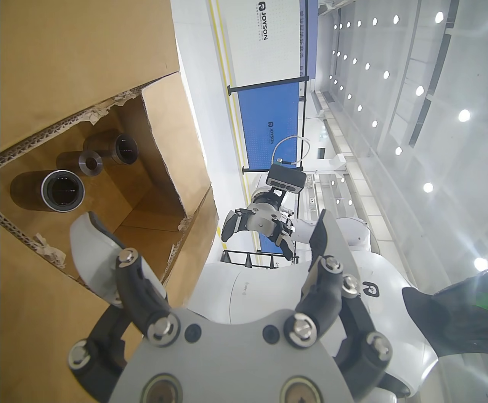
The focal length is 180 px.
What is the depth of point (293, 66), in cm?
232.3
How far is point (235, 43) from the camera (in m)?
2.296
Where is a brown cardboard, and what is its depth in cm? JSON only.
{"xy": [68, 56], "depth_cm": 12.1}
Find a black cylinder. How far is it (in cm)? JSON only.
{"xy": [85, 163], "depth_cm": 25.8}
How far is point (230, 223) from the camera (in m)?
0.327
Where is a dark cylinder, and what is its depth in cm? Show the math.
Pixel: (58, 191)
Opposite edges: (47, 170), (47, 211)
Size in the image = 211 − 170 = 41 px
Physical size ≈ 4.5 cm
Distance = focal length × physical size / size in the image = 180 × 4.5 / 41 = 19.8 cm
